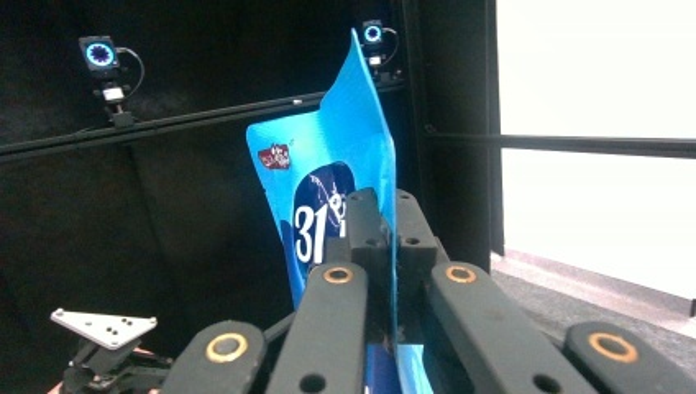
how far pixel x=91, y=114 from pixel x=279, y=302
A) 0.88 m B) 4.16 m C) 1.92 m
A
How far would I have to move to get from pixel x=537, y=122 to pixel x=399, y=260 in a straight line?
A) 1.78 m B) 3.57 m
A
Pixel x=537, y=122 vs pixel x=279, y=302: is the first one nearer the camera?
A) No B) Yes
A
Can you measure pixel x=576, y=54 to pixel x=590, y=199?
A) 0.89 m B) 0.60 m C) 1.34 m D) 2.00 m
B
Pixel x=399, y=260 and pixel x=555, y=102: which one is nearer to the camera?
A) pixel x=555, y=102 B) pixel x=399, y=260
B
